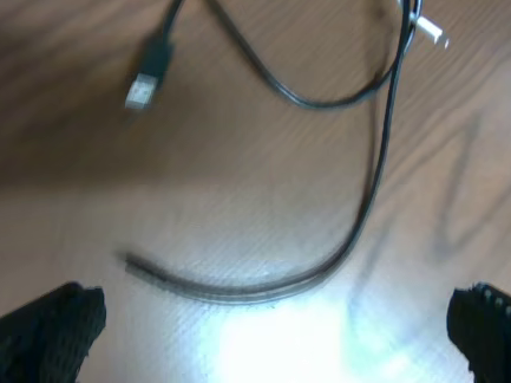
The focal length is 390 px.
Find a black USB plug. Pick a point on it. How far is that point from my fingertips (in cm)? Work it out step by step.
Where the fingertips would meet: pixel (275, 306), depth: about 9.5 cm
Black USB plug: pixel (156, 57), depth: about 22.3 cm
Ahead = object depth - fingertip depth = 22.3 - 9.5 = 12.8 cm
Right of the fingertips: about -7.1 cm
Down from the fingertips: about -10.0 cm
Straight-line distance = sqrt(ahead^2 + right^2 + down^2) = sqrt(12.8^2 + (-7.1)^2 + (-10.0)^2) = 17.7 cm
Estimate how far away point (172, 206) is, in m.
0.22
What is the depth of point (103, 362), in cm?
20.4
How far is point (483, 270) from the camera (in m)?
0.28
